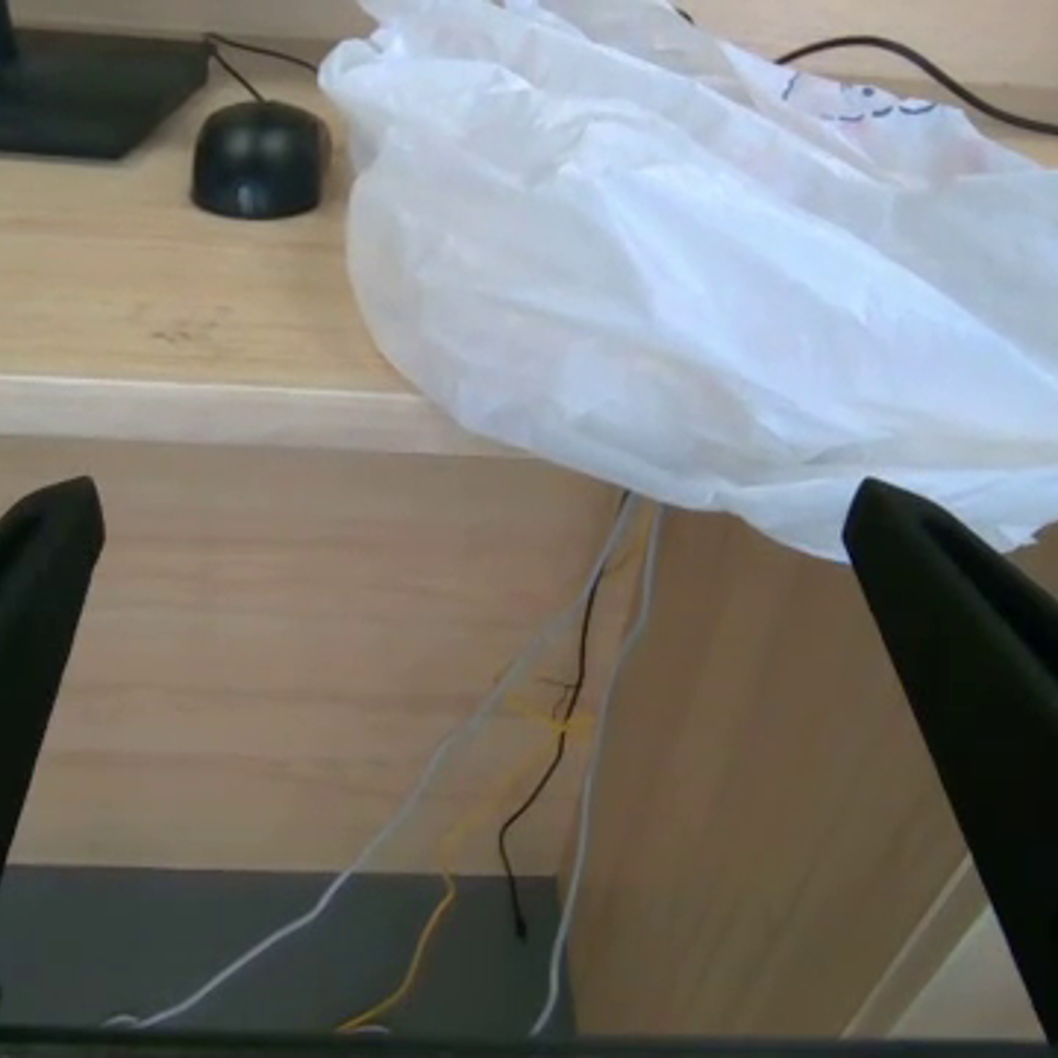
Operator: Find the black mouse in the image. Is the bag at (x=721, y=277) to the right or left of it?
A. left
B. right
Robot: B
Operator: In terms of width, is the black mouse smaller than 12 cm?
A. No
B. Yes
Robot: B
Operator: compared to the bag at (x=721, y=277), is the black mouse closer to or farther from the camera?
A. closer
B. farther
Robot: B
